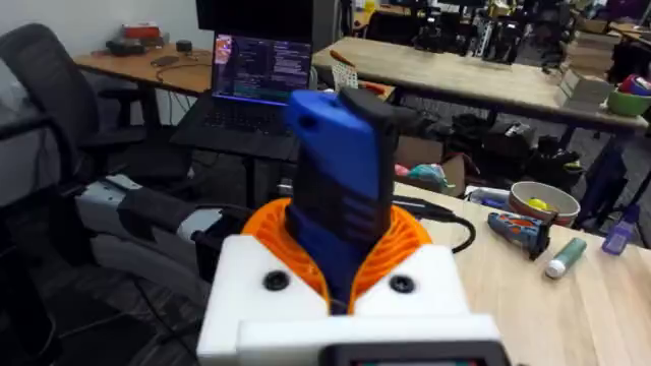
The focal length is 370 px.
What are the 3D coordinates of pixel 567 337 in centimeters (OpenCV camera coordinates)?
(36.0, 24.3, 56.4)

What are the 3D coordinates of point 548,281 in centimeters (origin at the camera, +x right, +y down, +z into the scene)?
(39.0, 18.6, 66.3)

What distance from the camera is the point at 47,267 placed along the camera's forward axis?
5.415 feet

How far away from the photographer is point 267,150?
38.91 inches

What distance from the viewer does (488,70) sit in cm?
238.7

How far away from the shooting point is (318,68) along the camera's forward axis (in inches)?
76.51

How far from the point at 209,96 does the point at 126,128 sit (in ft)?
1.541

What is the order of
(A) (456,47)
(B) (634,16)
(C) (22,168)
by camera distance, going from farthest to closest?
(B) (634,16) > (A) (456,47) > (C) (22,168)

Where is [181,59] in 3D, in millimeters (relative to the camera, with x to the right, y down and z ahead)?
(-793, -630, 1984)

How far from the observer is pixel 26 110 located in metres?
1.720

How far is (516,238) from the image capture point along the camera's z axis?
73.7 centimetres

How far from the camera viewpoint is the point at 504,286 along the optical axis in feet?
2.110

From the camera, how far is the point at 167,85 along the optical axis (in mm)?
1673

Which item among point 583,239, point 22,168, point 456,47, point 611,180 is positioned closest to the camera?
point 583,239

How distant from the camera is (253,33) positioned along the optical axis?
110.1 centimetres

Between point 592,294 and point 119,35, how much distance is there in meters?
2.364

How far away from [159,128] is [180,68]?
1.047 ft

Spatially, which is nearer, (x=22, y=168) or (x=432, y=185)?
(x=432, y=185)

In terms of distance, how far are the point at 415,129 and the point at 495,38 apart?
0.806 meters

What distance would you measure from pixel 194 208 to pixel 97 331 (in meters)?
1.335

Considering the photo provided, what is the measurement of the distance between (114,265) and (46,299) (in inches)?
55.35

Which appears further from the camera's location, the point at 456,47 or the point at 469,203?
the point at 456,47

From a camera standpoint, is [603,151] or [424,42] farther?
[424,42]
